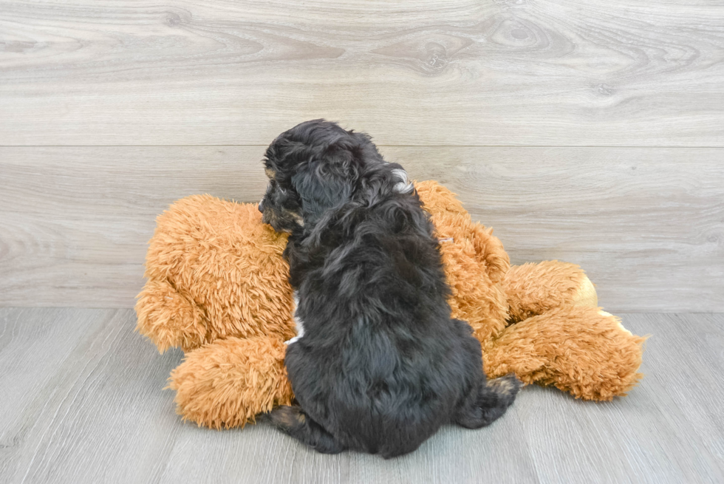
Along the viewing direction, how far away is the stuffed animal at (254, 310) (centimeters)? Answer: 62.7 centimeters
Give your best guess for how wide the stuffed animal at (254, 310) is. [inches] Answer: 9.1 inches
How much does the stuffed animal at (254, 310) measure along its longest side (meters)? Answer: 0.460 meters
